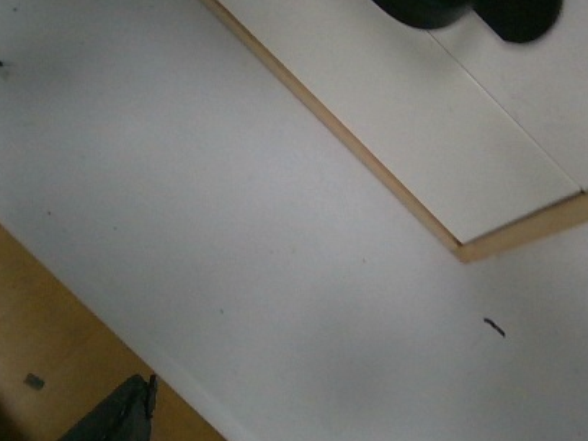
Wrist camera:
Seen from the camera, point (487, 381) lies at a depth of 312 millimeters.
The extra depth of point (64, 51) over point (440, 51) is 96 millimeters.
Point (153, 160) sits 310 millimeters from the camera.
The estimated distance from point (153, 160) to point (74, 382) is 811 millimeters.
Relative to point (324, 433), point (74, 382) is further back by 702 millimeters.
